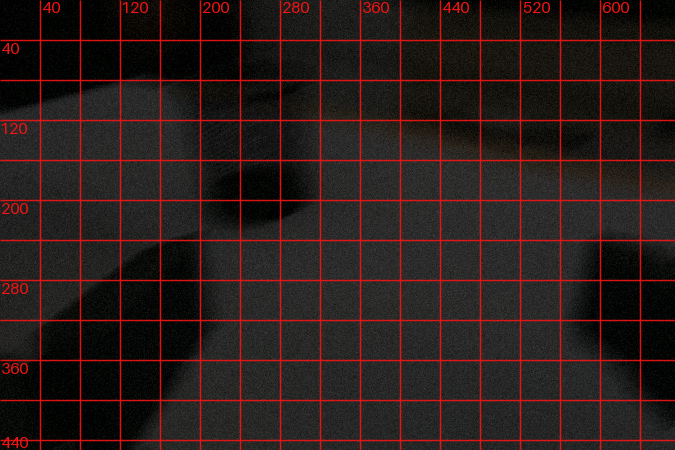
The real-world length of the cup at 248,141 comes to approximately 12.5 cm.
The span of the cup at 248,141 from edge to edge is 7.5 cm.
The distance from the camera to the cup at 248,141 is 27.7 cm.
